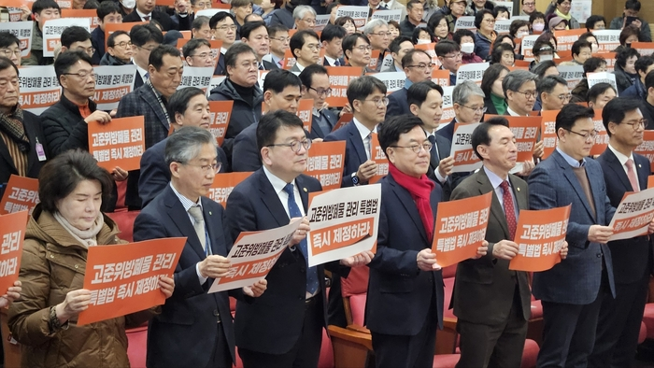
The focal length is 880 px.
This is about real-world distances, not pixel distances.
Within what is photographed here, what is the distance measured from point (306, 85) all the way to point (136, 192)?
144 centimetres

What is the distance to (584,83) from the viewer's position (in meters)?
8.55

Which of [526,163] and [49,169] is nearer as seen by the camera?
[49,169]

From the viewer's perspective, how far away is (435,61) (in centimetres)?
929

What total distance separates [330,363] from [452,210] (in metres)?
1.48

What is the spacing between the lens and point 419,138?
4.40 meters

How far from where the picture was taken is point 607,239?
4867mm

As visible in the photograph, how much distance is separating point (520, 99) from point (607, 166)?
1354 mm

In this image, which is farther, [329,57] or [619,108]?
[329,57]

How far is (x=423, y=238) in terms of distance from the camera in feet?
14.3

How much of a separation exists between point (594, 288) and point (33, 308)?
3105 mm

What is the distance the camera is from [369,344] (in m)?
4.81

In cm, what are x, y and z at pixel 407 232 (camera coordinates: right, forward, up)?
(40, 433, -24)

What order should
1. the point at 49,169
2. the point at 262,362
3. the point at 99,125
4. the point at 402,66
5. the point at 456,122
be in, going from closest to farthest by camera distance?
the point at 49,169
the point at 262,362
the point at 99,125
the point at 456,122
the point at 402,66

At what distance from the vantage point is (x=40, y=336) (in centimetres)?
325

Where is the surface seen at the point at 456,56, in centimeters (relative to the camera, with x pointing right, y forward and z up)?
(135, 917, 133)

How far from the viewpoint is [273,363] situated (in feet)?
13.3

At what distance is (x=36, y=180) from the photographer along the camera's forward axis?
4625mm

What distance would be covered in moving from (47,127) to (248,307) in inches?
87.4

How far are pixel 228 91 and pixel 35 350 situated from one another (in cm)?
313

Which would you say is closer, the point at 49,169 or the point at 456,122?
the point at 49,169

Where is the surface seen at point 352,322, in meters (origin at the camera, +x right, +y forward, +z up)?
(0.15, 5.10, -0.81)

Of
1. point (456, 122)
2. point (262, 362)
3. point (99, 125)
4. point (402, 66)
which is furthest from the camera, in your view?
point (402, 66)
